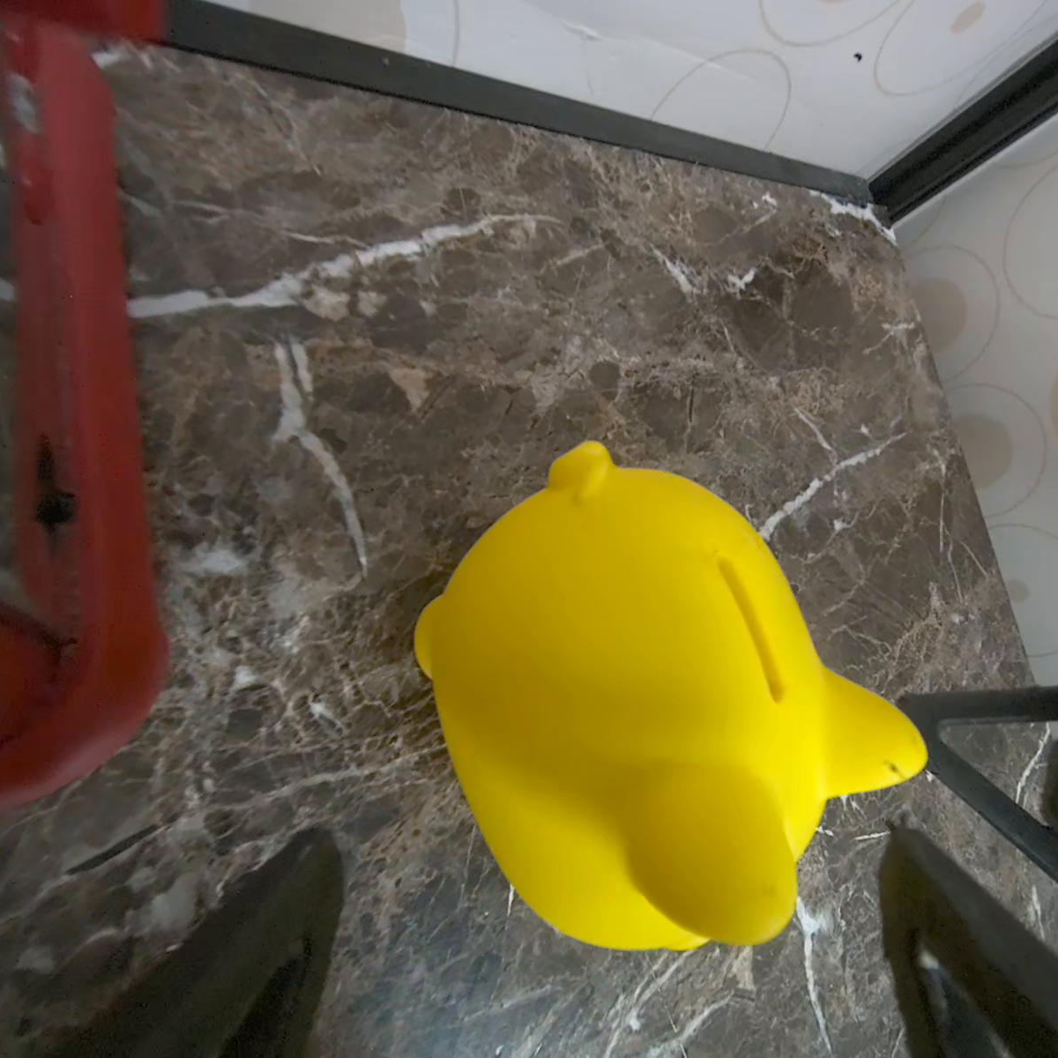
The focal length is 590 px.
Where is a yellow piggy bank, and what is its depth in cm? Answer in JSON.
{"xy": [659, 736], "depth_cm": 11.8}
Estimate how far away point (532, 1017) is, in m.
0.19
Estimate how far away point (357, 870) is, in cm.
16.8
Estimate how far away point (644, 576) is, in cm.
12.7
